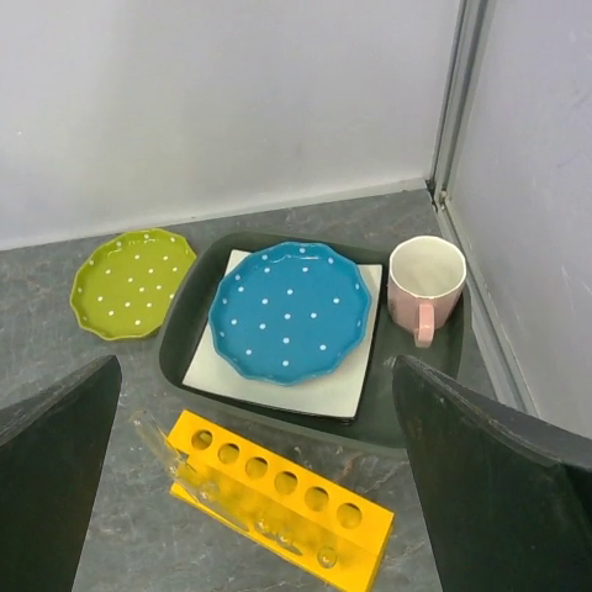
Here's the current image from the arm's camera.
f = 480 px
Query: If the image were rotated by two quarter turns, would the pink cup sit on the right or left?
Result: Left
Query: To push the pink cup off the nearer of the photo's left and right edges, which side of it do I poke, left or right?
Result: Left
